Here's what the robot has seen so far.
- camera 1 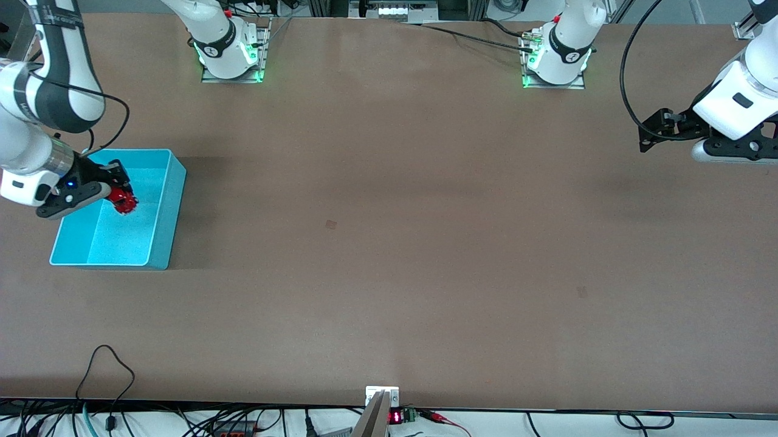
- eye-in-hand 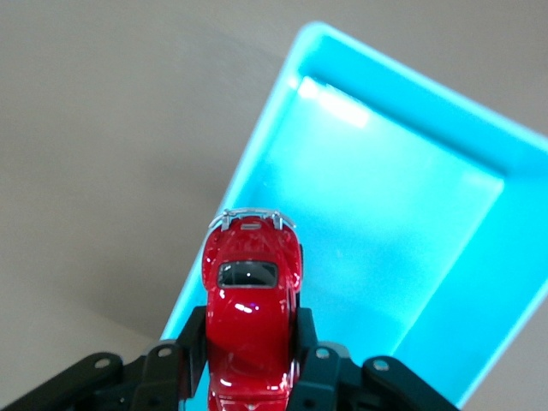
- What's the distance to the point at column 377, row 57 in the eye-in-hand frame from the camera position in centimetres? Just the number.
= 20.5
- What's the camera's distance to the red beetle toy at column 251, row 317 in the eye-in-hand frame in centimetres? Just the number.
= 13.1
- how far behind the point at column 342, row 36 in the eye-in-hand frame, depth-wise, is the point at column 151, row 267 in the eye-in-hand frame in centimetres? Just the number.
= 15.9
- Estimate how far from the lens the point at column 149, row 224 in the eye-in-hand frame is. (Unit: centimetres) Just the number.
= 35.2
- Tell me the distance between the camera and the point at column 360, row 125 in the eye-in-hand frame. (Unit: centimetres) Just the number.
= 32.2
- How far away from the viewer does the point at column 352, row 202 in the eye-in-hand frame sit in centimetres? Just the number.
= 33.8
